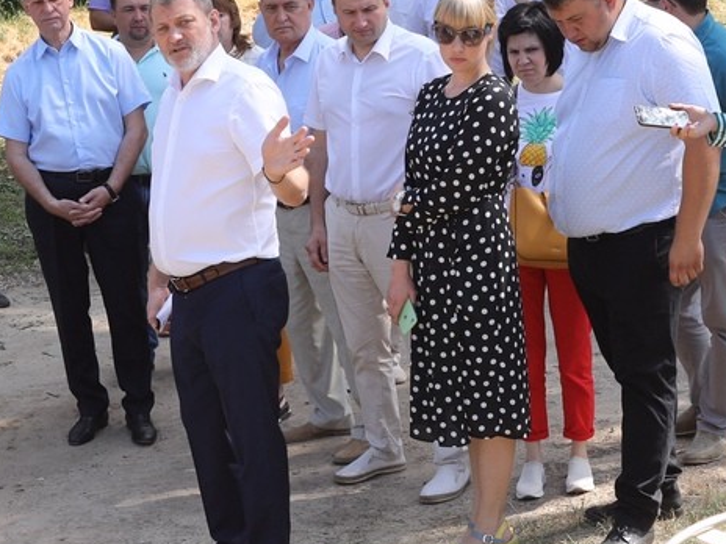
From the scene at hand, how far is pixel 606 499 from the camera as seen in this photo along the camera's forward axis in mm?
6771

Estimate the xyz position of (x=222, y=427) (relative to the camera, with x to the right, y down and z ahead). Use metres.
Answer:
(-0.47, 0.53, 6.07)

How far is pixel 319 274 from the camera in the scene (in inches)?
292

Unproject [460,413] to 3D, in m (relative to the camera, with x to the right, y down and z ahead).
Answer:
(0.33, 0.47, 6.02)

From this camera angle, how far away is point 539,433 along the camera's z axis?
22.4ft

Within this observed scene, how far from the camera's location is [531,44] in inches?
253

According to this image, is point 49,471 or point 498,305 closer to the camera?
point 498,305

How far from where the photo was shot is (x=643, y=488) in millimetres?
6134

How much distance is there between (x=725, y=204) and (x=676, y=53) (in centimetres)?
131

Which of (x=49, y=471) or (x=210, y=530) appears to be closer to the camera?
(x=210, y=530)

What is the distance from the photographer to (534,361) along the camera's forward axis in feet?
21.9

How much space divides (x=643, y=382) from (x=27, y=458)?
3036mm

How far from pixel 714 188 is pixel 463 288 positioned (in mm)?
892

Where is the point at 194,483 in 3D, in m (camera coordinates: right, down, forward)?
(-0.69, 0.88, 7.39)

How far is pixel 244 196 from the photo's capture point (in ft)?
19.1

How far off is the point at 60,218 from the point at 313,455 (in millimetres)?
1500

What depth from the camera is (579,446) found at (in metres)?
6.89

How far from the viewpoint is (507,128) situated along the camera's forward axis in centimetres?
588

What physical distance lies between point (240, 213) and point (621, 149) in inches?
49.2

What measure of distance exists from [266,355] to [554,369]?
2853mm
